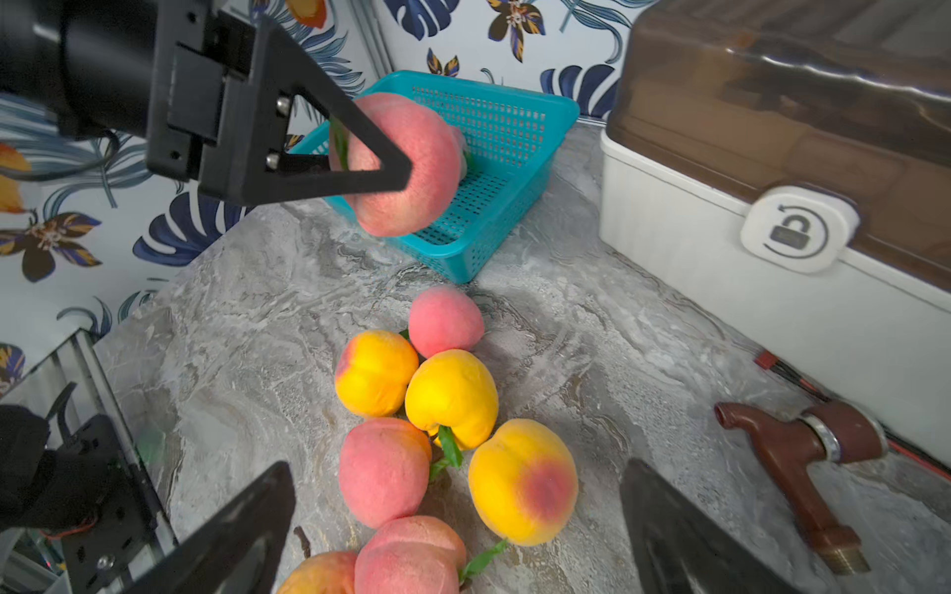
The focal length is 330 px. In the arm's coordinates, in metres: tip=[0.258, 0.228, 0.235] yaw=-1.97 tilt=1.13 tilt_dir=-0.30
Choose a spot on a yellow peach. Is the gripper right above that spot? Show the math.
Yellow peach: pixel (523, 484)
Spot straight below the gripper: (509, 529)
Offset right in the image ≈ 0.012 m
Offset up in the image ≈ 0.023 m
Image right, in the arm's axes = (cos(yaw), sin(yaw)) = (cos(-1.97), sin(-1.97)) = (-0.389, -0.921)
Image up, in the arm's axes = (-sin(yaw), cos(yaw)) = (0.921, -0.389)
Move = offset right · image right + offset up · image up = 0.012 · (-0.389, -0.921) + 0.023 · (0.921, -0.389) = (0.017, -0.020) m
Goal = tip + move = (0.258, 0.228) + (0.017, -0.020) = (0.275, 0.208) m
Distance to move = √(0.017² + (-0.020)²) = 0.026 m
Lined up (within 0.02 m)? 0.026 ≥ 0.02, so no
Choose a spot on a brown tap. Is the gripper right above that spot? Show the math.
Brown tap: pixel (802, 453)
Spot straight below the gripper: (509, 529)
Offset right in the image ≈ 0.211 m
Offset up in the image ≈ 0.045 m
Image right, in the arm's axes = (cos(yaw), sin(yaw)) = (cos(-1.97), sin(-1.97)) = (-0.389, -0.921)
Image up, in the arm's axes = (-sin(yaw), cos(yaw)) = (0.921, -0.389)
Move = offset right · image right + offset up · image up = 0.211 · (-0.389, -0.921) + 0.045 · (0.921, -0.389) = (-0.041, -0.212) m
Goal = tip + move = (0.258, 0.228) + (-0.041, -0.212) = (0.217, 0.016) m
Distance to move = √((-0.041)² + (-0.212)²) = 0.216 m
Lined up (within 0.02 m)? 0.216 ≥ 0.02, so no
